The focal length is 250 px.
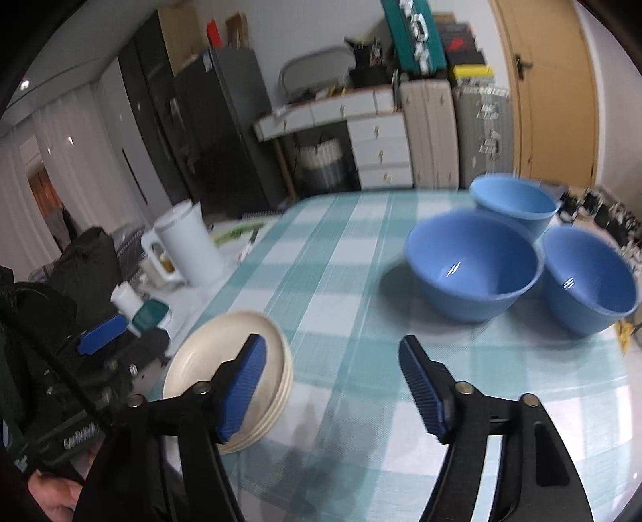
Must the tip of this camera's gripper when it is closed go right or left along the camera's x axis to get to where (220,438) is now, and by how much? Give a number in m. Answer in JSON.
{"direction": "left", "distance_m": 0.038}

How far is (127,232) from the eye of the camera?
3.708ft

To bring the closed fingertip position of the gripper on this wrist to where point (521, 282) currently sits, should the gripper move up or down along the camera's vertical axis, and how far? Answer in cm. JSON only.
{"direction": "up", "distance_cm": 3.1}

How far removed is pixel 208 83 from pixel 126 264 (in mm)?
1357

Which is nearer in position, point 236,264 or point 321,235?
point 321,235

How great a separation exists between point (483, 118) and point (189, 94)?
2.02m

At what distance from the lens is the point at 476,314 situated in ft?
0.76

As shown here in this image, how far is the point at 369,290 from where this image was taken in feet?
1.19

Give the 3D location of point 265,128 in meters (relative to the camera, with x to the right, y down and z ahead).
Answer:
(-0.460, -1.022, 1.418)

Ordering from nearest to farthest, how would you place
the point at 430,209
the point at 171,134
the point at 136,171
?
the point at 430,209
the point at 171,134
the point at 136,171

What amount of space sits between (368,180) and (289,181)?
2.191ft

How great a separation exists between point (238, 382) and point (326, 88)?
5.519 ft

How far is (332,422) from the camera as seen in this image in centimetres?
22.8

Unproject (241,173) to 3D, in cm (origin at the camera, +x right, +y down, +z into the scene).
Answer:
(-69.9, -80.2, 168.3)

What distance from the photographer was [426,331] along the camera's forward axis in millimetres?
285

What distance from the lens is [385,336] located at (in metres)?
0.30

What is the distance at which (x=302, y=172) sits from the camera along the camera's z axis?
1.66 meters

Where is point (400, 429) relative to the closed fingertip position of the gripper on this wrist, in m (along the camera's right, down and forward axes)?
(0.067, 0.114, 0.076)

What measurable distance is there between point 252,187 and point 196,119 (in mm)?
783

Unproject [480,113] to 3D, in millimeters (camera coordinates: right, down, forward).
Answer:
(817, -905, 942)

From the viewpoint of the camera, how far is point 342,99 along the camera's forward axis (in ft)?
3.84

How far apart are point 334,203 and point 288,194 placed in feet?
5.09

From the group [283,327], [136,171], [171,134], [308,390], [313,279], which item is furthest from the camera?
[136,171]

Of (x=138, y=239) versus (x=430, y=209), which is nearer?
(x=430, y=209)

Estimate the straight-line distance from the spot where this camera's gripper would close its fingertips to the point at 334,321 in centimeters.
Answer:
20.6

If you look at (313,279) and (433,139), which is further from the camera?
(433,139)

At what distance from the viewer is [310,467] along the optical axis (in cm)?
19.3
